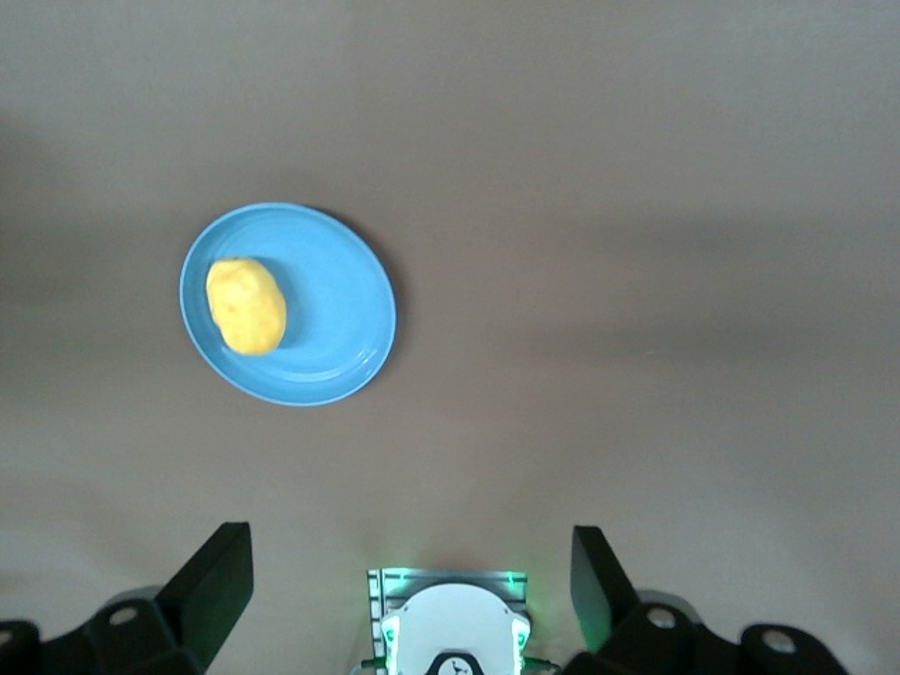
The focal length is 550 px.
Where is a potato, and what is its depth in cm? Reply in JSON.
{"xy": [246, 307], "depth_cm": 46.4}
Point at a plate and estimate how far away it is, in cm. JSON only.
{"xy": [339, 324], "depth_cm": 51.8}
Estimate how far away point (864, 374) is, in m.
0.521
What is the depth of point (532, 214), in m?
0.474
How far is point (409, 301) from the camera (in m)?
0.509
